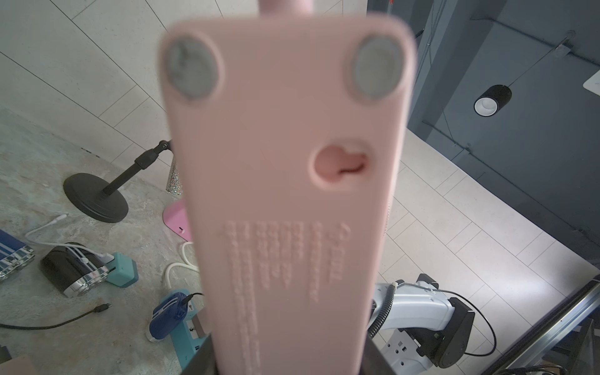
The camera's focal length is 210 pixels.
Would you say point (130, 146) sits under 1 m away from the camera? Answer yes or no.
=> yes
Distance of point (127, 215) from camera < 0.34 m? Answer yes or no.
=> no
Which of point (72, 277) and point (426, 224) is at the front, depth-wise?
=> Point (72, 277), by the look of it.
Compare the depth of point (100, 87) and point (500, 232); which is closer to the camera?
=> Point (100, 87) is closer to the camera.
